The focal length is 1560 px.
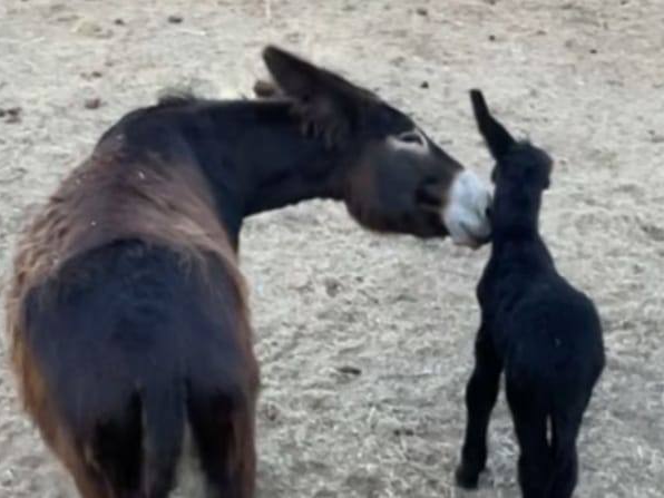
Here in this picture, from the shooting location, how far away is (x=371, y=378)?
521 cm

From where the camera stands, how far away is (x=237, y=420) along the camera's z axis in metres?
3.37

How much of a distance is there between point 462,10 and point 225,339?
19.0ft

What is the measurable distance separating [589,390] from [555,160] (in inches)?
118

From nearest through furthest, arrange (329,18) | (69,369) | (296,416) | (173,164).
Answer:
1. (69,369)
2. (173,164)
3. (296,416)
4. (329,18)

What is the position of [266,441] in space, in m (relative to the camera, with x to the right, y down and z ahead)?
(-0.20, 0.60, 4.85)

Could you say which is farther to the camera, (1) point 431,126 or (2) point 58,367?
(1) point 431,126

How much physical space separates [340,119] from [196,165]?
460mm

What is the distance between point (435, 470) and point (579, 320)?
901 mm

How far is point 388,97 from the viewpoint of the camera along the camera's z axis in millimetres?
7473

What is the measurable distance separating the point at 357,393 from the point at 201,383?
1894mm

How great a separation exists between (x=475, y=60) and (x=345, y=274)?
2576mm

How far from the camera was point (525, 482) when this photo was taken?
163 inches

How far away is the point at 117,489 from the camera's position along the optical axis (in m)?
3.33

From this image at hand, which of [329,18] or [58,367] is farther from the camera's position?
[329,18]

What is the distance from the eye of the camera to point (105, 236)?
137 inches

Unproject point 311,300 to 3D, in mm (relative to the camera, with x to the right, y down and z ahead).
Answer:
(-75, 187, 5684)

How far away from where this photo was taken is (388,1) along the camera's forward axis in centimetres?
895

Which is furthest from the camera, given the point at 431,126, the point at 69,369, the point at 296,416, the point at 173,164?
the point at 431,126

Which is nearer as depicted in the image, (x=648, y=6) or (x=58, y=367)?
(x=58, y=367)

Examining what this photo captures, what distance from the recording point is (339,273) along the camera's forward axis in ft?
19.3

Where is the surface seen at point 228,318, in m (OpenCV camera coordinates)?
(-0.23, 0.15, 3.46)

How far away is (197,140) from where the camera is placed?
424 centimetres
